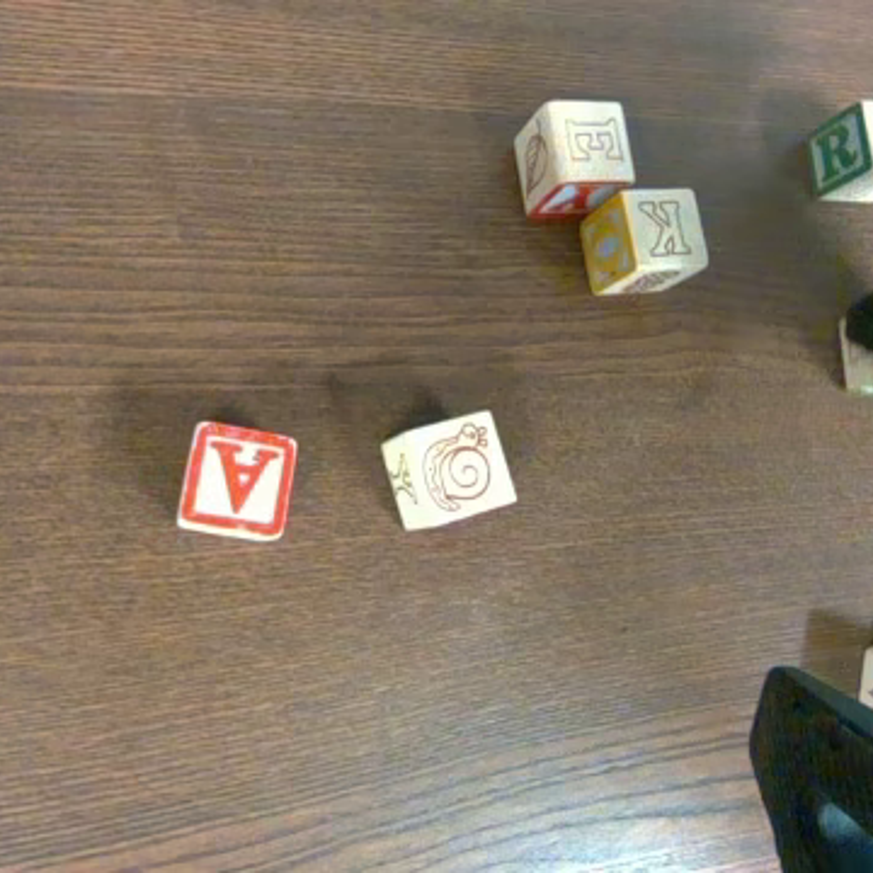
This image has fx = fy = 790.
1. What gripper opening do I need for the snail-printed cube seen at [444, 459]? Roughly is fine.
4 cm
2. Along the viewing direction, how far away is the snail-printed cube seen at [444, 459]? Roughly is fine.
24 cm
